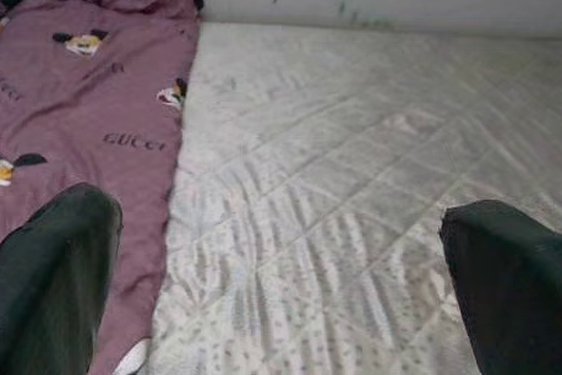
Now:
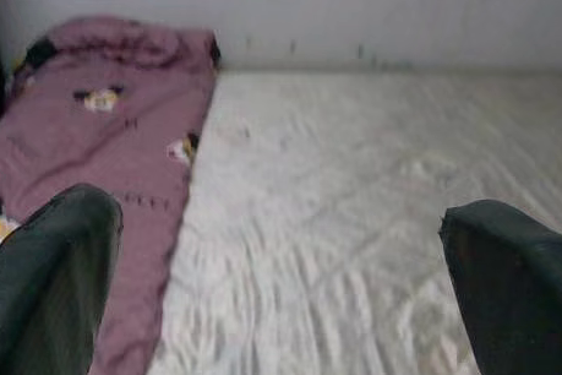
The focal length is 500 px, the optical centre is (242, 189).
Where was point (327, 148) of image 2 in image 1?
[314, 100]
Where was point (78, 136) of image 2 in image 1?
[64, 78]
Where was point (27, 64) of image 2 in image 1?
[0, 2]
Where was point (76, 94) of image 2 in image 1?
[57, 37]
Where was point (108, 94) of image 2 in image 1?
[90, 38]
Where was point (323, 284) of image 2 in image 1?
[319, 225]
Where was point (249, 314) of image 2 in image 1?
[250, 250]
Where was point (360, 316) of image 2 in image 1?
[356, 253]
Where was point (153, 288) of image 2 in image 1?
[157, 225]
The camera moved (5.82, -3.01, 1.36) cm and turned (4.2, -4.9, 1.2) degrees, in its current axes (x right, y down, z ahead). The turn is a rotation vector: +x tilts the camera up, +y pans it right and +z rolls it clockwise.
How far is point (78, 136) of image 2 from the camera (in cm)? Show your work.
In image 1: (64, 78)
Lens distortion: small
With the camera's turn undone = (64, 78) rotated by (-4.2, 4.9, -1.2) degrees = (111, 121)
Shift in x = 111 − 78 = 33 px
Pixels from centre = 111 − 242 = -131 px
Depth = (focal length × move right − pixels from centre × move ahead) / shift = (500 × 5.82 − (-131) × 1.36) / 33 = (2910 − (-178.16)) / 33 = 3088.16 / 33 = 93.6 cm
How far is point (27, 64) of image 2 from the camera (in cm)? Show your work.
In image 1: (0, 2)
Lens distortion: small
With the camera's turn undone = (0, 2) rotated by (-4.2, 4.9, -1.2) degrees = (52, 53)
Shift in x = 52 − 27 = 25 px
Pixels from centre = 52 − 242 = -190 px
Depth = (focal length × move right − pixels from centre × move ahead) / shift = (500 × 5.82 − (-190) × 1.36) / 25 = (2910 − (-258.4)) / 25 = 3168.4 / 25 = 126.7 cm
